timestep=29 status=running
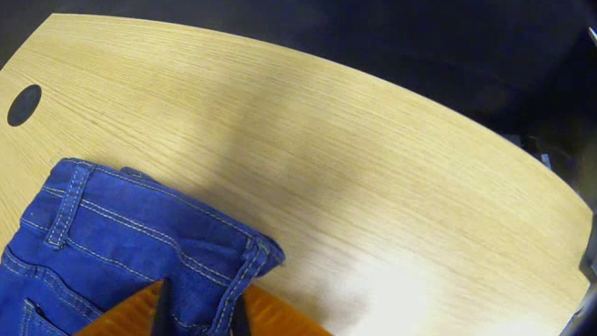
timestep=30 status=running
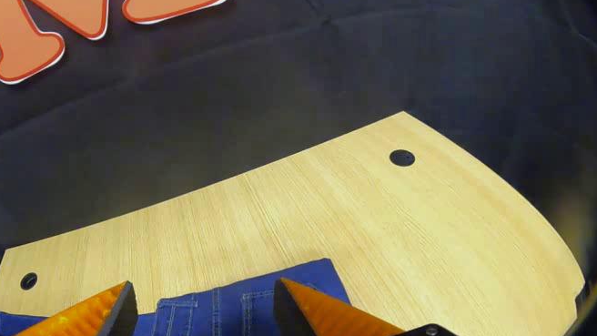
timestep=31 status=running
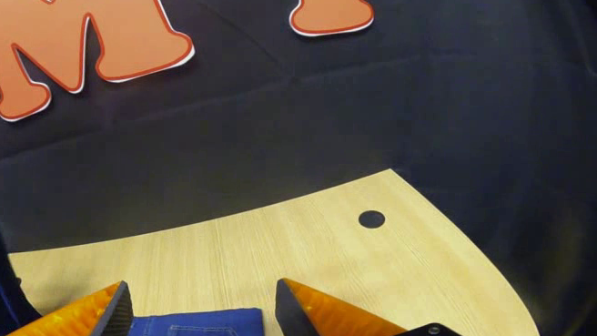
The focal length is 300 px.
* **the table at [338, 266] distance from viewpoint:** 48.1 centimetres
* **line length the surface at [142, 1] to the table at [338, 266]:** 55.6 centimetres
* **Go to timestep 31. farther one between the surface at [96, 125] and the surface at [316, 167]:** the surface at [316, 167]
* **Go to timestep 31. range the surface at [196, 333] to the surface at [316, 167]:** 41.7 centimetres
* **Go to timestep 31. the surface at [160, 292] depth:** 46.4 centimetres
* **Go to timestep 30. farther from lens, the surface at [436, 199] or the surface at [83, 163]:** the surface at [436, 199]
